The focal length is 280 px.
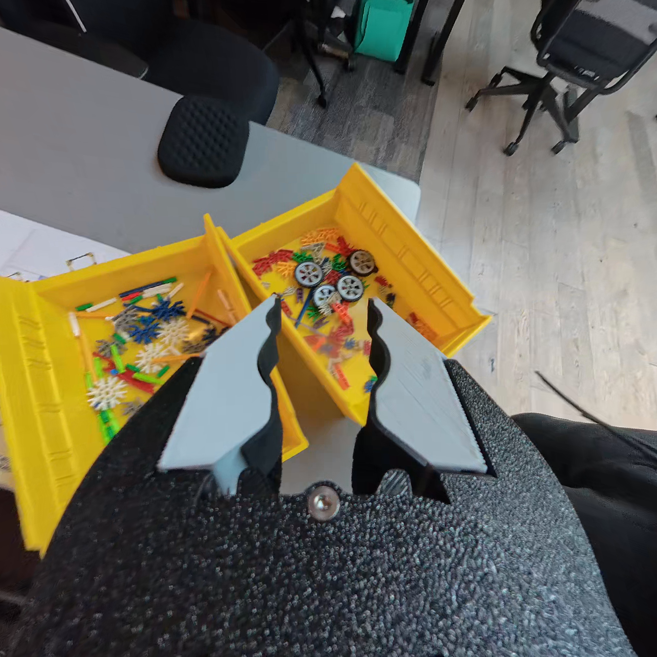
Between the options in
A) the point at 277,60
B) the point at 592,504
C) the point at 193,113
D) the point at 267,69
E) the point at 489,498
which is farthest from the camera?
the point at 277,60

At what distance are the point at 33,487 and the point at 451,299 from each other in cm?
46.0

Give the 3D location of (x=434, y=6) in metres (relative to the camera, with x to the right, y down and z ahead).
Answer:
(0.805, -2.446, 2.095)

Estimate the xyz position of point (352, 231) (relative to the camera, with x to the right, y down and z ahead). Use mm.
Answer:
(39, -159, 452)

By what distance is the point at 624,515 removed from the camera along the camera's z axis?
0.758 feet

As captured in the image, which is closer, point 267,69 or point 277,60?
point 267,69

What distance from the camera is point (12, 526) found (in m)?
0.28

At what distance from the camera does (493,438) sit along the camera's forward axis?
6.8cm

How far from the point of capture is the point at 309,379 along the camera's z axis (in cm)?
38.0

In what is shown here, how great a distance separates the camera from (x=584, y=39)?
1.30 m

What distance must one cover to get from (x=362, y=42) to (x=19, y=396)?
2.35 m

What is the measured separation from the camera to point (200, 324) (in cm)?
37.1

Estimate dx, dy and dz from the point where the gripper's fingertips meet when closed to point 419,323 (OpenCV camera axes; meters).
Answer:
(0.140, 0.007, 0.273)

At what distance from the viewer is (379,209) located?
0.39 meters

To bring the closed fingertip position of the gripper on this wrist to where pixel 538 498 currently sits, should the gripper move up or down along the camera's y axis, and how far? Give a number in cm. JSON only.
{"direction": "down", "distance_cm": 4.9}

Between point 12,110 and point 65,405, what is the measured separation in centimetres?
49.2

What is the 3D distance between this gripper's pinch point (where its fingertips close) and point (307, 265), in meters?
0.28

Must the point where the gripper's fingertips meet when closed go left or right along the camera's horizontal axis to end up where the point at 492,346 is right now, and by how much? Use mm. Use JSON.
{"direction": "right", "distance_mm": 740}

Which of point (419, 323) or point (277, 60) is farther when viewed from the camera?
point (277, 60)

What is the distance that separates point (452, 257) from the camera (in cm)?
137.0

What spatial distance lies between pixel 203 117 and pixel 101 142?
16.4 cm

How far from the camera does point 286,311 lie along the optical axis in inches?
15.63

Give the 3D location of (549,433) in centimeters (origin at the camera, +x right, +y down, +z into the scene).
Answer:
(30.7, 14.6, 38.4)

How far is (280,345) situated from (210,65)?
1.00 metres

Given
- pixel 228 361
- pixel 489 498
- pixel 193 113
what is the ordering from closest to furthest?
pixel 489 498, pixel 228 361, pixel 193 113

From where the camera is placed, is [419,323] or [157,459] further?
[419,323]

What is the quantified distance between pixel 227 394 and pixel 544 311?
1.70 meters
